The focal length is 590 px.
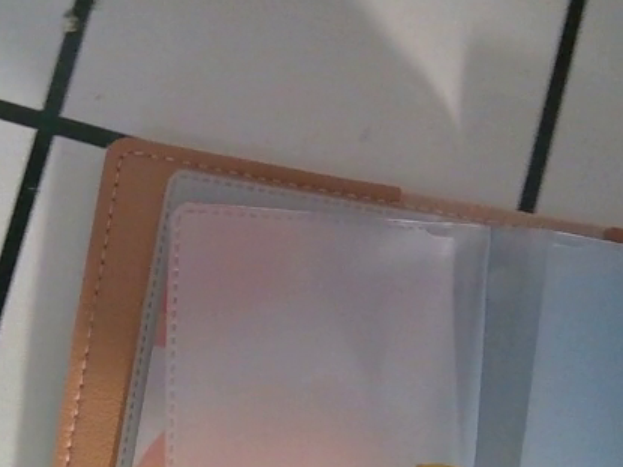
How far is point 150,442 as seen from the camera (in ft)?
0.363

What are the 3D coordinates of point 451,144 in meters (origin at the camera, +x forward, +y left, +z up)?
(0.128, -0.029, 0.018)

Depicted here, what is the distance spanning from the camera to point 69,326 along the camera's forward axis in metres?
0.113

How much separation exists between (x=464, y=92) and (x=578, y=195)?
33 mm

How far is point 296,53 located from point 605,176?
71 millimetres

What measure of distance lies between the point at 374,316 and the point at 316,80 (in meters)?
0.050

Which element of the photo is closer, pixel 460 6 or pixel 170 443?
pixel 170 443

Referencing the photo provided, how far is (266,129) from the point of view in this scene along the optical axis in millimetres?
123

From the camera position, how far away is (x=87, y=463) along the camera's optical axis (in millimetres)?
108

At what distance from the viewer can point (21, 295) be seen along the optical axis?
0.113 meters

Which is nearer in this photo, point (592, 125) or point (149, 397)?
point (149, 397)

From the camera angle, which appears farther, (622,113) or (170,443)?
(622,113)

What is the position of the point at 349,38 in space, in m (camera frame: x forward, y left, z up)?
(0.127, -0.008, 0.040)

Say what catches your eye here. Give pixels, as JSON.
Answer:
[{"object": "clear sleeve", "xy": [320, 367]}]

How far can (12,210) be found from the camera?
115mm

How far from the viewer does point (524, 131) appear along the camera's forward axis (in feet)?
0.427

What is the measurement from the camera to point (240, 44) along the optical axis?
12.4cm

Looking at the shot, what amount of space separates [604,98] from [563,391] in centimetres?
6.3
